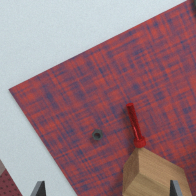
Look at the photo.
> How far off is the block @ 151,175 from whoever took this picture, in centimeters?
About 29 centimeters
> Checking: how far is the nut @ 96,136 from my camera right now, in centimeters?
About 34 centimeters
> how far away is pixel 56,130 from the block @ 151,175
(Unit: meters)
About 0.14 meters
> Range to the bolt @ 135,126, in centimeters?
About 32 centimeters
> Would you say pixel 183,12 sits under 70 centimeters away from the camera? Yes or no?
Yes
